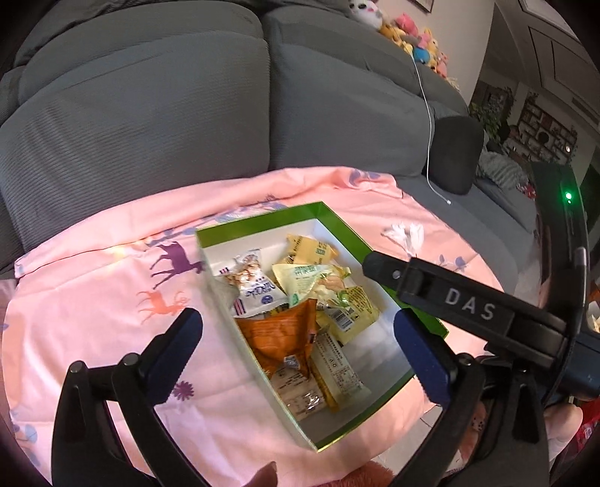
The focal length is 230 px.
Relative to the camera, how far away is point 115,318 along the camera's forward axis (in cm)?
22.8

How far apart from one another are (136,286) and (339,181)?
48.2 cm

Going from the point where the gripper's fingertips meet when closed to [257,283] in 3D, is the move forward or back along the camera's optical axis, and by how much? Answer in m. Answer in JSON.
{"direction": "forward", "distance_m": 0.123}

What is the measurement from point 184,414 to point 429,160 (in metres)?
1.047

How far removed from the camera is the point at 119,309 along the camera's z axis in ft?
0.785

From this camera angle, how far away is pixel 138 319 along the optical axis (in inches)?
9.36

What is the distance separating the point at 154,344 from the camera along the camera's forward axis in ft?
0.245

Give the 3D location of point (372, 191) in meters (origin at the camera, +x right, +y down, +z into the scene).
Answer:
(0.194, -0.147, 0.591)

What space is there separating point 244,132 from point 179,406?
1.573 ft

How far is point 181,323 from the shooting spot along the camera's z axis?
9.2 cm

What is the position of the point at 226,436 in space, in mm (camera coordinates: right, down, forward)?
(-74, 193, 163)

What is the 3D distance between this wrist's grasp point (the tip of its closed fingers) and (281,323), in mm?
79

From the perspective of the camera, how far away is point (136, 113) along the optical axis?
0.272 metres

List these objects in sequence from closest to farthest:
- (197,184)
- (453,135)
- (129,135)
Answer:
(129,135) → (197,184) → (453,135)

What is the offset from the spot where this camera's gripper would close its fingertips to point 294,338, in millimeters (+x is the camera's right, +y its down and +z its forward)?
(-5, 50, 67)

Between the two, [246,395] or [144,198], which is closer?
[246,395]

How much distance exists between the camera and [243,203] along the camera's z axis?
428 millimetres

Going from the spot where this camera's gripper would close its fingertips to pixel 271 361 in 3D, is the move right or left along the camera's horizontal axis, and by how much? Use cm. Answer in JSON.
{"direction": "left", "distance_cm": 2.6}

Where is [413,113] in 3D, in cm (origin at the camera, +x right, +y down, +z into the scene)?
(39.3, -46.0, 63.3)

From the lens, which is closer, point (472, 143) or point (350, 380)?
point (350, 380)

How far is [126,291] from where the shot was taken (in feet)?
0.860

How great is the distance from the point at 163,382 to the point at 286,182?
430mm

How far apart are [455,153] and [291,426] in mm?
1052

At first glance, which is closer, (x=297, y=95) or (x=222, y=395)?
(x=222, y=395)

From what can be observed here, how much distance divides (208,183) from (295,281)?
278 mm

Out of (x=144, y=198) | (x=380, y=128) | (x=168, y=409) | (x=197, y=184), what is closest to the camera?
(x=168, y=409)

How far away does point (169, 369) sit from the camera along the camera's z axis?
0.074 m
